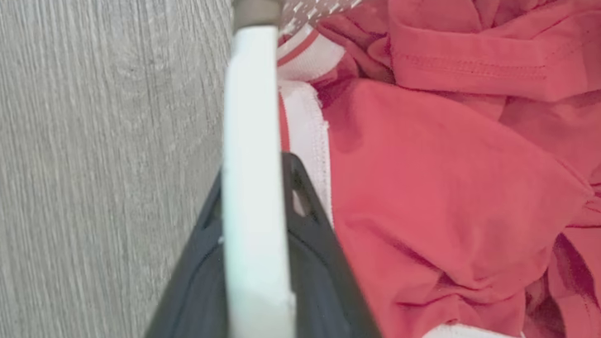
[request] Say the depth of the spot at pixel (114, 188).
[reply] 21.9 cm
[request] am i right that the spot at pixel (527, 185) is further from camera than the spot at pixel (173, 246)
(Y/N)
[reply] N
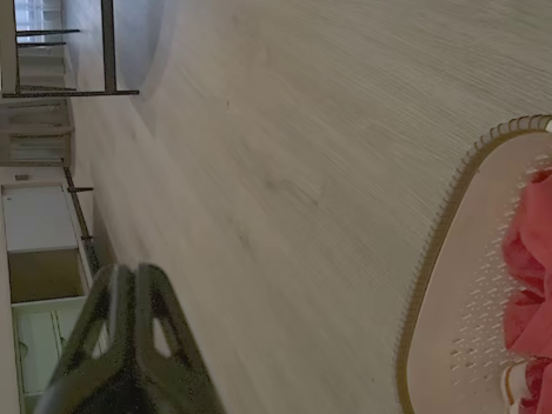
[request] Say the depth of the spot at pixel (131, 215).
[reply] 221.5 cm
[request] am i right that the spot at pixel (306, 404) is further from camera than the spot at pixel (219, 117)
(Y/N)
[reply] N
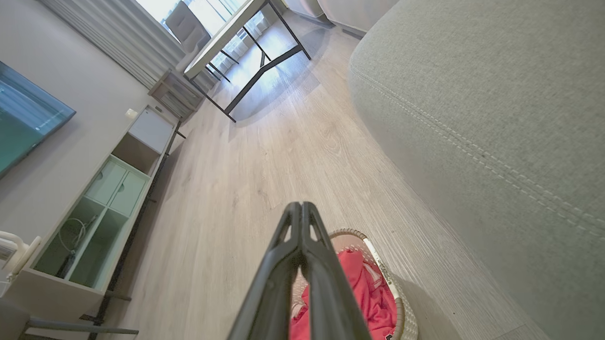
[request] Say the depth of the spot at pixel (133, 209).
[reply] 170.2 cm
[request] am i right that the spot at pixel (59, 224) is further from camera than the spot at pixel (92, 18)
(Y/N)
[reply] N
